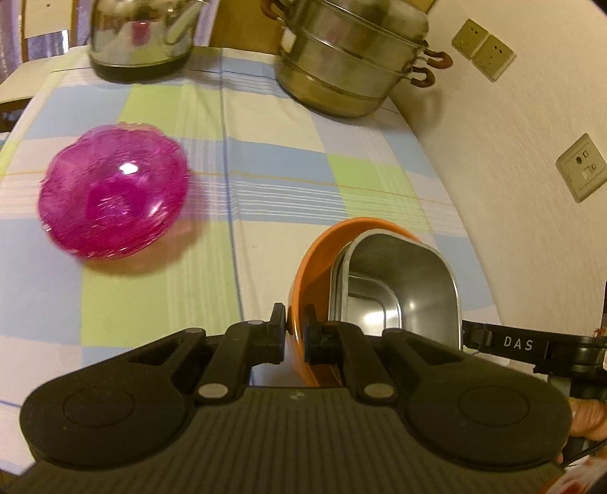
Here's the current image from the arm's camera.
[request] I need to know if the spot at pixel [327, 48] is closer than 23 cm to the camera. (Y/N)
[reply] N
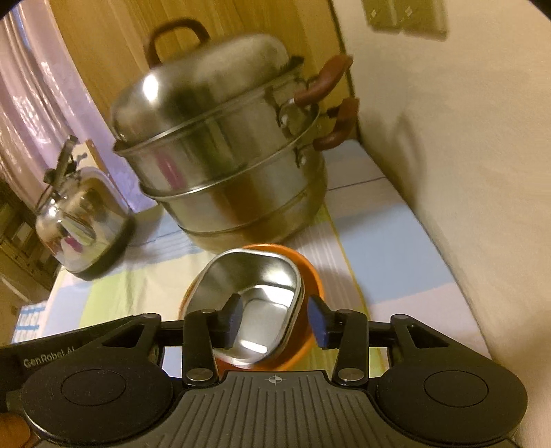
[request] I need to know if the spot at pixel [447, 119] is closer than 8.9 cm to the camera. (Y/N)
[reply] N
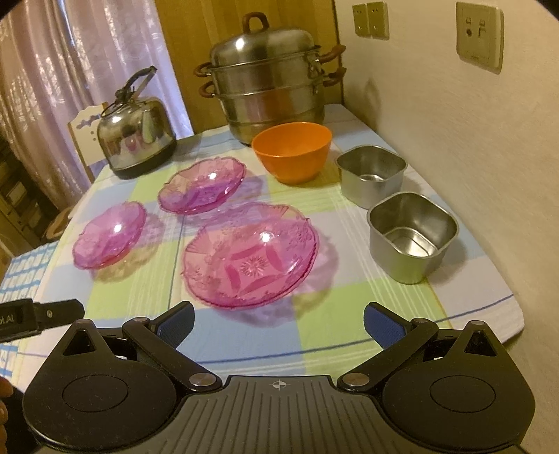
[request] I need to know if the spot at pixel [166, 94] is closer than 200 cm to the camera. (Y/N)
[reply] Y
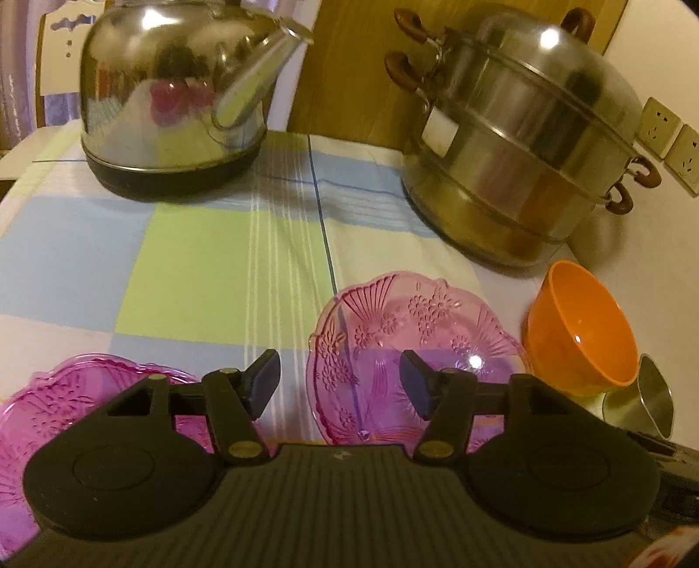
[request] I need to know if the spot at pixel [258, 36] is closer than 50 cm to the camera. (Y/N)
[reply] Y
